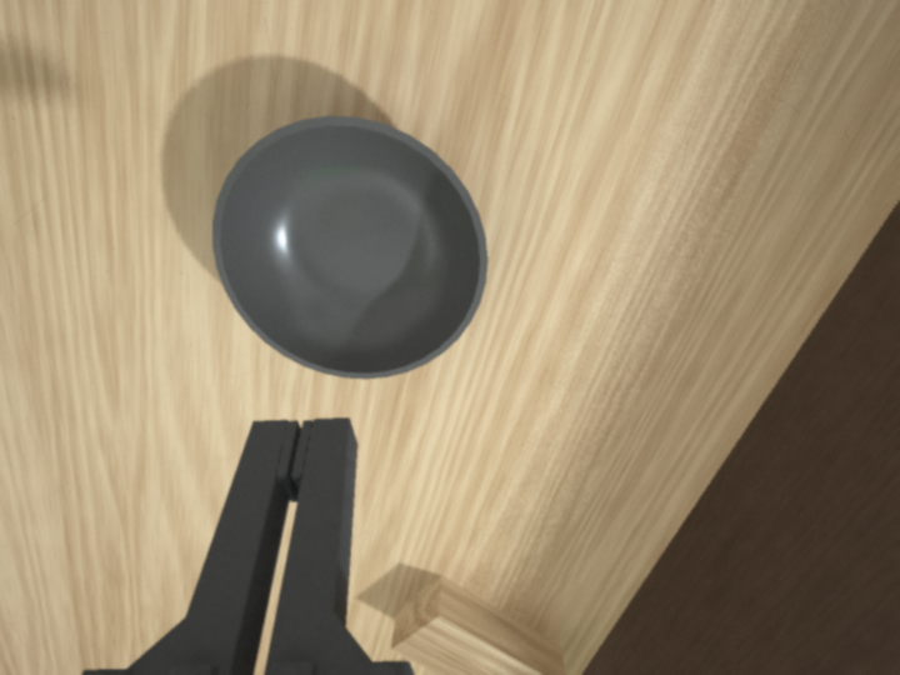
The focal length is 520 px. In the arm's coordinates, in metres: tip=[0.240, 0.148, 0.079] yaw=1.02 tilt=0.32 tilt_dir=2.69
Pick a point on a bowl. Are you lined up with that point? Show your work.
Bowl: at (349, 248)
Going straight down, the gripper lands at: (379, 260)
Offset right in the picture ~ -0.013 m
Offset up in the picture ~ 0.005 m
Picture right, in the arm's axes = (cos(yaw), sin(yaw)) = (cos(1.02), sin(1.02)) = (0.523, 0.852)
Picture up, in the arm's axes = (-sin(yaw), cos(yaw)) = (-0.852, 0.523)
Move = offset right * picture right + offset up * picture up = -0.013 * (0.523, 0.852) + 0.005 * (-0.852, 0.523) = (-0.011, -0.008) m
Target = tip + move = (0.240, 0.148) + (-0.011, -0.008) = (0.229, 0.140) m
Length of the move = sqrt((-0.011)**2 + (-0.008)**2) = 0.014 m
Lined up (within 0.02 m)? 0.014 < 0.02, so yes
